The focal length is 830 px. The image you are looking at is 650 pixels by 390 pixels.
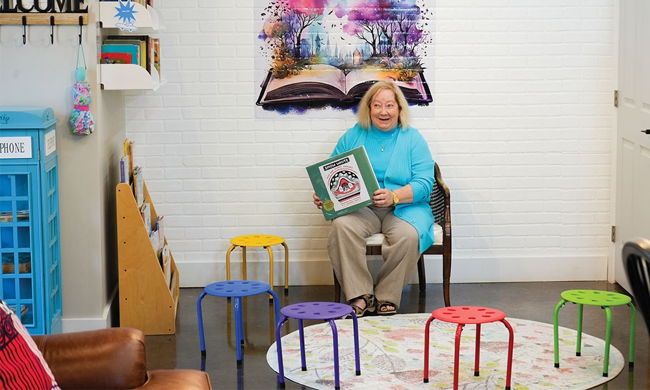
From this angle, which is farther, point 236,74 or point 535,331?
point 236,74

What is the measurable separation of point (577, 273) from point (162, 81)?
9.22 feet

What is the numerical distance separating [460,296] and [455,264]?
35cm

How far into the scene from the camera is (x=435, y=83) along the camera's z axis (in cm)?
505

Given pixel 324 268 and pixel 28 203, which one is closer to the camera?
pixel 28 203

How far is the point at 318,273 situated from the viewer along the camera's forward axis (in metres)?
5.20

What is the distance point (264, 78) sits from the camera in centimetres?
500

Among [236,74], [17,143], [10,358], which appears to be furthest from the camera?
[236,74]

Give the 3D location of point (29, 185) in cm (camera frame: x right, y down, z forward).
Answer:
(-126, -4, 356)

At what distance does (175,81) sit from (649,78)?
2708mm

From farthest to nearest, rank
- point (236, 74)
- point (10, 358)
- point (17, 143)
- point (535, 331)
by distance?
point (236, 74)
point (535, 331)
point (17, 143)
point (10, 358)

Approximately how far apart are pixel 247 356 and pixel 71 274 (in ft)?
3.23

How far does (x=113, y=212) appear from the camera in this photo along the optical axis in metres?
4.42

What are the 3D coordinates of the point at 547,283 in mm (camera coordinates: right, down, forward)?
(1390, 554, 5195)

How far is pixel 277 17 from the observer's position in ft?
16.3

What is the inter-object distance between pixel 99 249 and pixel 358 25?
2.04 meters

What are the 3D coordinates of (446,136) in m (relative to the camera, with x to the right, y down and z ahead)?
(0.74, -0.36, 5.11)

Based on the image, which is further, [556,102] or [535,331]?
[556,102]

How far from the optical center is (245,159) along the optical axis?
5.08 meters

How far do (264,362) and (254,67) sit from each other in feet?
6.45

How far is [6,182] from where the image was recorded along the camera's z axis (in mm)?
3559

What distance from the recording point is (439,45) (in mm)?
5027

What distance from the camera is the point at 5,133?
11.5ft
